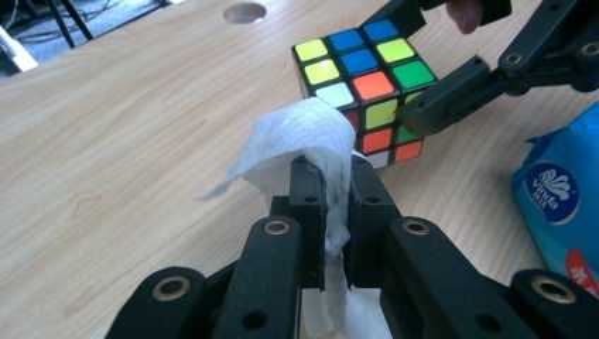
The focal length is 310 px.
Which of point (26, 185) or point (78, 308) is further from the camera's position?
point (26, 185)

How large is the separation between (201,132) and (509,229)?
0.733 ft

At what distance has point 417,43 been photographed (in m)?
0.307

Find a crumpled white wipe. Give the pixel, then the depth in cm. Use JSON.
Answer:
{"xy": [304, 141], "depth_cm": 8.5}

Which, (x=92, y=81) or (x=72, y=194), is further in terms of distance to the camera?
(x=92, y=81)

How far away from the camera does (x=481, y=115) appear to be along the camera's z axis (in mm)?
245

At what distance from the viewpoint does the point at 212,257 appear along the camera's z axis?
18.1cm

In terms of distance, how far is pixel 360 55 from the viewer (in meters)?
0.148

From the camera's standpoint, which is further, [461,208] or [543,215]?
[461,208]

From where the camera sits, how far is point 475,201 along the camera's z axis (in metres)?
0.199

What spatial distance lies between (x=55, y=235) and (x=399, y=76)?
0.727ft

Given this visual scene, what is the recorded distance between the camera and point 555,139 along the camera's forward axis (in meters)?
0.162

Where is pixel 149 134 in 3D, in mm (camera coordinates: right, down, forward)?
(-118, -28, 241)

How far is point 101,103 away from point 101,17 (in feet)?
5.268

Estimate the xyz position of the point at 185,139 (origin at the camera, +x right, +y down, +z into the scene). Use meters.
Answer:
(-0.088, -0.024, 0.237)

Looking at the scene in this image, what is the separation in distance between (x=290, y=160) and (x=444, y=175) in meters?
0.158

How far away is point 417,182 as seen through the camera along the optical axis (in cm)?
20.8

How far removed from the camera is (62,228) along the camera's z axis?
195 millimetres
